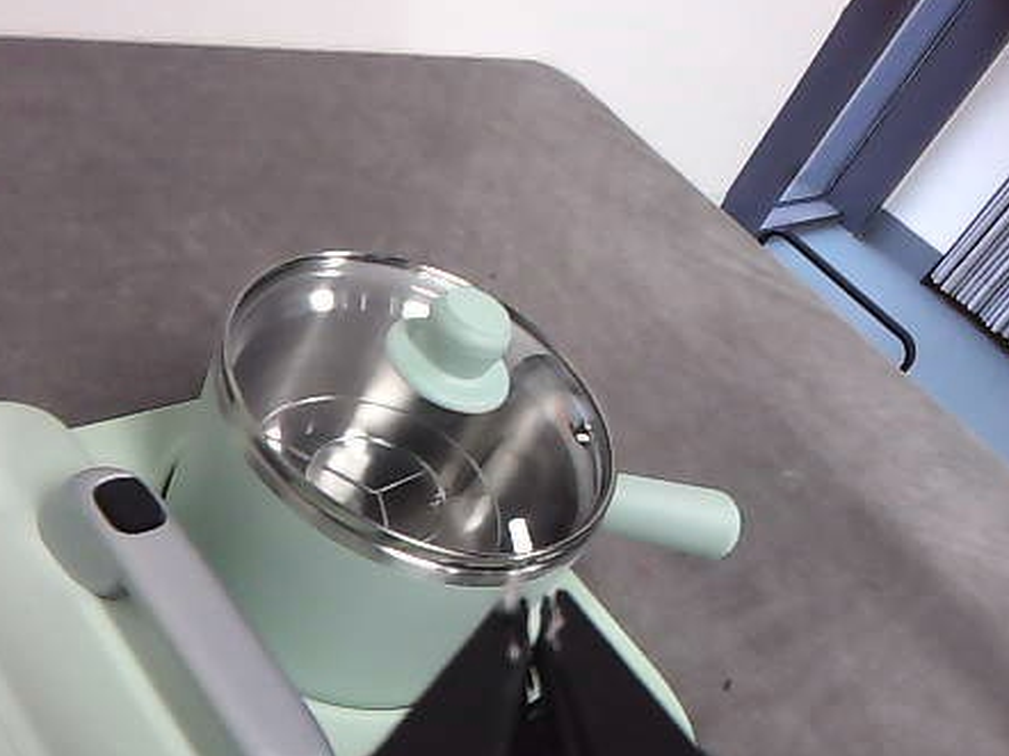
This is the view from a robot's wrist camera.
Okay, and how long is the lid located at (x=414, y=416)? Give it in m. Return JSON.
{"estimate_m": 0.150}
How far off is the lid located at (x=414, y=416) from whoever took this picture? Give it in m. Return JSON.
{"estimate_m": 0.378}
